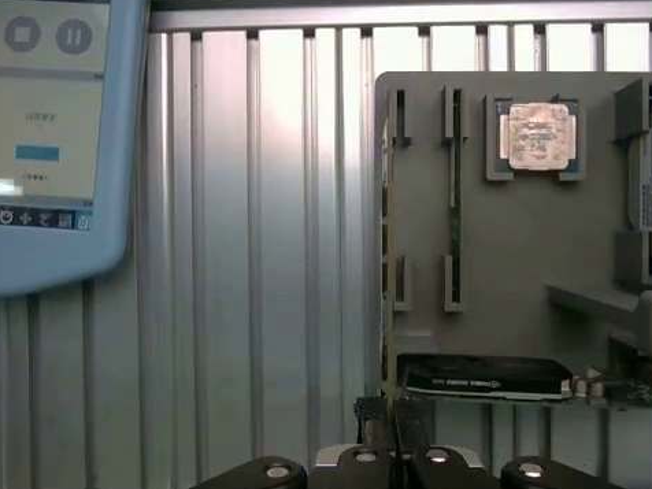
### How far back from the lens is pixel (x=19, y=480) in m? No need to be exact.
0.40

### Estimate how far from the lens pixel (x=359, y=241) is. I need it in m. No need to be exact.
0.37

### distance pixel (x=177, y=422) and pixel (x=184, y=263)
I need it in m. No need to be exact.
0.11

